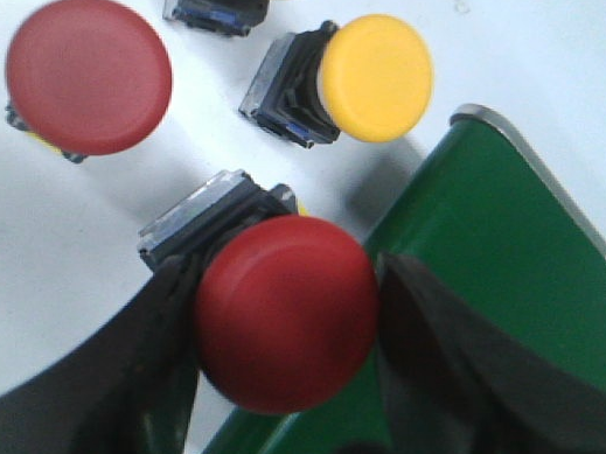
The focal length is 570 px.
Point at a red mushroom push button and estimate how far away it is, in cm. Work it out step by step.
Position in the image: (88, 65)
Opposite edges: (49, 142), (128, 8)
Size in pixels = sqrt((128 - 49)^2 + (142 - 8)^2) = 156 px
Actual size ≈ 3.8 cm
Depth = focal length * actual size / size in pixels = 570 * 3.8 / 156 = 13.9 cm
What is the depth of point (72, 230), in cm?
20.9
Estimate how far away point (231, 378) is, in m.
0.107
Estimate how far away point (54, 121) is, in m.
0.136
